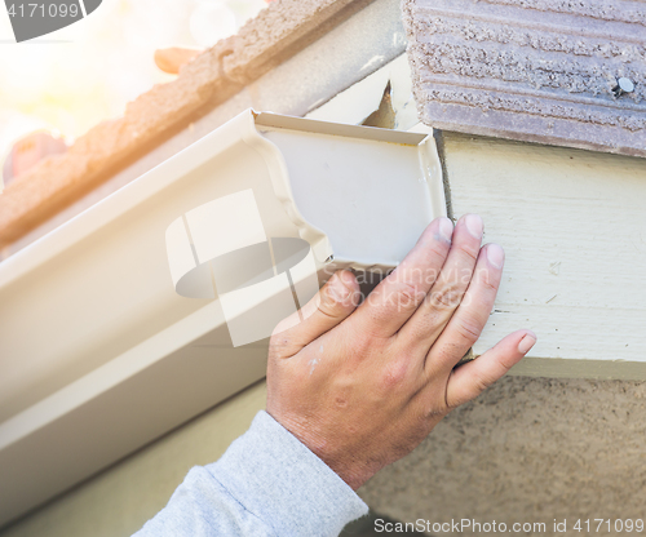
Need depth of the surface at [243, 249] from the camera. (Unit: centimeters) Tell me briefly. Around 47.0 cm.
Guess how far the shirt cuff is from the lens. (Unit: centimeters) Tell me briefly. It's about 44.9 cm away.
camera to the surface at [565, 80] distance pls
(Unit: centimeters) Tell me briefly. The depth is 46.8 cm.
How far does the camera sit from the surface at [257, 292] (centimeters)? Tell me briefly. Estimated at 49.0 cm.
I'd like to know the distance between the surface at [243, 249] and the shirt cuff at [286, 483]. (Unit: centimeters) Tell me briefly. ~15.4 cm
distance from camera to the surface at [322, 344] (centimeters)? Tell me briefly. 46.6 cm.
